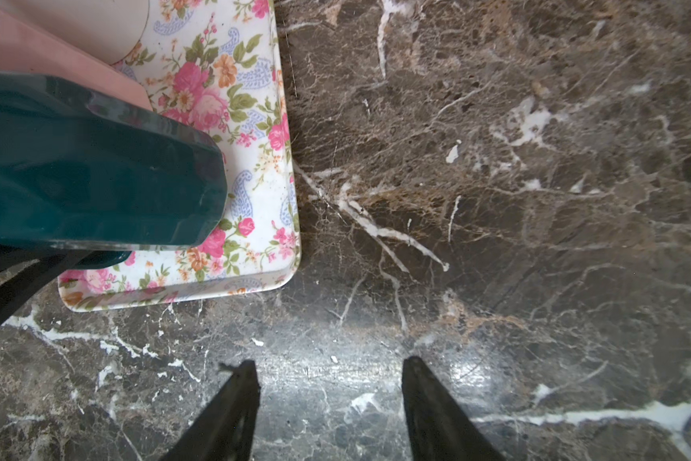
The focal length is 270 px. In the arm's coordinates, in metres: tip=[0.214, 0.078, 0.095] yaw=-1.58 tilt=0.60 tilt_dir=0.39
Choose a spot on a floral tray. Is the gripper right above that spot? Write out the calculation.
Floral tray: at (203, 59)
Going straight down, the gripper lands at: (362, 310)
Gap right in the picture ≈ -0.124 m
Gap up in the picture ≈ 0.180 m
Picture right, in the arm's axes = (cos(yaw), sin(yaw)) = (cos(-1.58), sin(-1.58)) = (-0.009, -1.000)
Picture up, in the arm's axes = (-sin(yaw), cos(yaw)) = (1.000, -0.009)
Move = gap right · picture right + gap up · picture up = -0.124 · (-0.009, -1.000) + 0.180 · (1.000, -0.009) = (0.181, 0.122) m
Goal = tip + move = (0.214, 0.078) + (0.181, 0.122) = (0.395, 0.200) m
Distance to move = √(0.181² + 0.122²) = 0.218 m
Lined up (within 0.02 m)? 0.218 ≥ 0.02, so no
